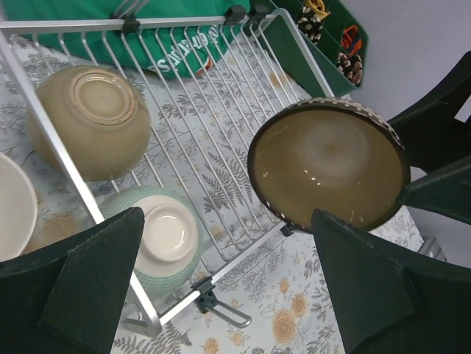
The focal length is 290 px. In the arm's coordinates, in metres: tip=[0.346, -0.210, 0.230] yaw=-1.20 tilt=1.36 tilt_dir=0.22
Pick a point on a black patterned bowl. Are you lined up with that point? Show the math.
Black patterned bowl: pixel (326, 154)
Spot straight below the gripper: (154, 248)
Offset right in the image ≈ 0.079 m
Offset up in the image ≈ 0.058 m
Image right, in the arm's axes = (cos(yaw), sin(yaw)) = (cos(-1.20), sin(-1.20)) = (0.362, -0.932)
Image up, in the arm's axes = (-sin(yaw), cos(yaw)) = (0.932, 0.362)
Move = offset right * image right + offset up * image up = 0.079 * (0.362, -0.932) + 0.058 * (0.932, 0.362) = (0.083, -0.053) m
Goal = tip + move = (0.346, -0.210) + (0.083, -0.053) = (0.429, -0.263) m
Distance to move = sqrt(0.083^2 + (-0.053)^2) = 0.098 m
Lined up (within 0.02 m)? 0.098 >= 0.02, so no
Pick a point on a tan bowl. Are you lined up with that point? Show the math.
Tan bowl: pixel (97, 112)
Spot straight below the gripper: (154, 248)
Offset right in the image ≈ -0.063 m
Offset up in the image ≈ 0.103 m
Image right, in the arm's axes = (cos(yaw), sin(yaw)) = (cos(-1.20), sin(-1.20)) = (0.362, -0.932)
Image up, in the arm's axes = (-sin(yaw), cos(yaw)) = (0.932, 0.362)
Move = offset right * image right + offset up * image up = -0.063 * (0.362, -0.932) + 0.103 * (0.932, 0.362) = (0.073, 0.096) m
Goal = tip + move = (0.346, -0.210) + (0.073, 0.096) = (0.419, -0.114) m
Distance to move = sqrt(0.073^2 + 0.096^2) = 0.121 m
Lined up (within 0.02 m)? 0.121 >= 0.02, so no
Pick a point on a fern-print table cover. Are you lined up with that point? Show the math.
Fern-print table cover: pixel (277, 285)
Spot straight below the gripper: (154, 248)
Offset right in the image ≈ 0.221 m
Offset up in the image ≈ -0.009 m
Image right, in the arm's axes = (cos(yaw), sin(yaw)) = (cos(-1.20), sin(-1.20)) = (0.362, -0.932)
Image up, in the arm's axes = (-sin(yaw), cos(yaw)) = (0.932, 0.362)
Move = offset right * image right + offset up * image up = 0.221 * (0.362, -0.932) + (-0.009) * (0.932, 0.362) = (0.072, -0.209) m
Goal = tip + move = (0.346, -0.210) + (0.072, -0.209) = (0.418, -0.419) m
Distance to move = sqrt(0.072^2 + (-0.209)^2) = 0.221 m
Lined up (within 0.02 m)? 0.221 >= 0.02, so no
